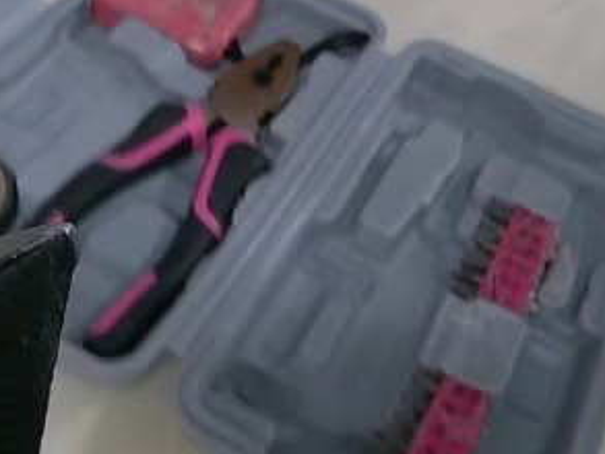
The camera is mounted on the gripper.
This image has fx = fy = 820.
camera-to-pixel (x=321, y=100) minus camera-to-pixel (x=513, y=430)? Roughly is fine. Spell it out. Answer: six centimetres
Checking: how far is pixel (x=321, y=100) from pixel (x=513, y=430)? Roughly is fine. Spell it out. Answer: fourteen centimetres
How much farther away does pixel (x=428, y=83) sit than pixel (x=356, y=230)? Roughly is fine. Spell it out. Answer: five centimetres
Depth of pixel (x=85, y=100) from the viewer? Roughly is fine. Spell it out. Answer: thirty-one centimetres
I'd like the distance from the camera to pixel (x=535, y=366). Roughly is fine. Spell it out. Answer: twenty-seven centimetres
